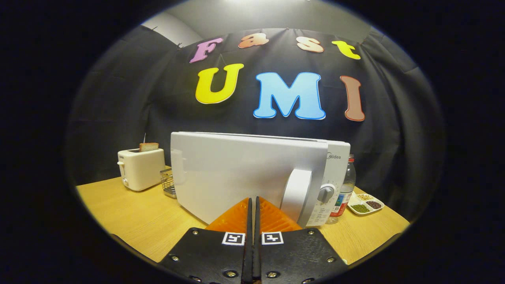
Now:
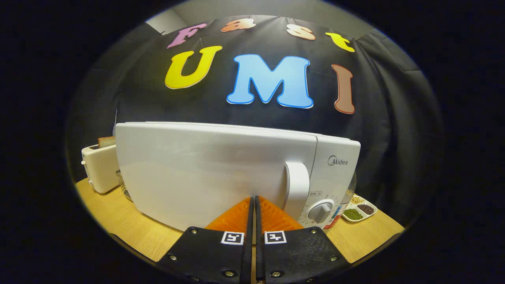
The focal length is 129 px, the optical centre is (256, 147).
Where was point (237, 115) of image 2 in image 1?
[262, 127]
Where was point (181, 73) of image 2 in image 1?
[210, 89]
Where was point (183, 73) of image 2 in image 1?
[212, 89]
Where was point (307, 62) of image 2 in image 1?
[318, 77]
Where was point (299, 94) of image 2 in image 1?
[313, 107]
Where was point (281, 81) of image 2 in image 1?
[298, 97]
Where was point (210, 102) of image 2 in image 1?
[239, 116]
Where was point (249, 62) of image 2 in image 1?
[269, 80]
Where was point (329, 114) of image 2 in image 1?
[340, 123]
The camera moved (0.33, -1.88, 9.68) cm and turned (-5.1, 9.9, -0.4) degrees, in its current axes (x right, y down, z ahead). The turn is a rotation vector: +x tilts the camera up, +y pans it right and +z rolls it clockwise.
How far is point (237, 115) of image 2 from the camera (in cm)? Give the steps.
Same point in image 1: (262, 127)
Lens distortion: too large to triangulate
Estimated depth ≈ 48.4 cm
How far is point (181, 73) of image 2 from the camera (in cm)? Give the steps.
Same point in image 1: (210, 89)
Lens distortion: too large to triangulate
Estimated depth ≈ 45.3 cm
